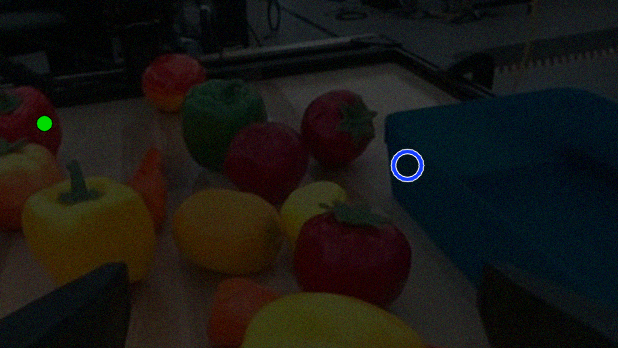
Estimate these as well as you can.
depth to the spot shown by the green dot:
493 millimeters
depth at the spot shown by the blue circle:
405 millimeters
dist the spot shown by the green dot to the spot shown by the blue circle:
348 millimeters
